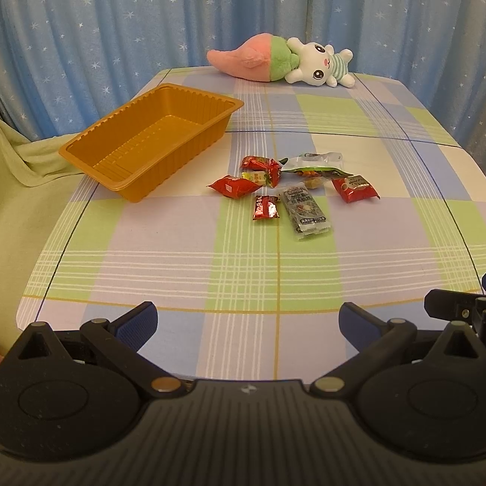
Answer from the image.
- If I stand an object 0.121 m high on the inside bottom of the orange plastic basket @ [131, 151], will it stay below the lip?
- no
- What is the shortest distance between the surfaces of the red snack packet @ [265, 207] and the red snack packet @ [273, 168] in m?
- approx. 0.033 m
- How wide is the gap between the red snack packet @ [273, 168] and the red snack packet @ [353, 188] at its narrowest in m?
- approx. 0.077 m
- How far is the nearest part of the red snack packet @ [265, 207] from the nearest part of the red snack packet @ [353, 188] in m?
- approx. 0.088 m
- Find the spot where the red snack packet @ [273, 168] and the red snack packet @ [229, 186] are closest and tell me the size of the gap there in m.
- approx. 0.027 m
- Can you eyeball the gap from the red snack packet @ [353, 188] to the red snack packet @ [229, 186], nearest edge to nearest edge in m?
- approx. 0.107 m
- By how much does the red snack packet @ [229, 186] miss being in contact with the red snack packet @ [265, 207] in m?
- approx. 0.011 m
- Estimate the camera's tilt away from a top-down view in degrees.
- approx. 36 degrees
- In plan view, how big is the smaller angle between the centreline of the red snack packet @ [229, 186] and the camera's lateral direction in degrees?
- approx. 13 degrees
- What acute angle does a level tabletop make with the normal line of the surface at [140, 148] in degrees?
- approx. 89 degrees
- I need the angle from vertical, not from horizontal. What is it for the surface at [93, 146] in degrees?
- approx. 14 degrees
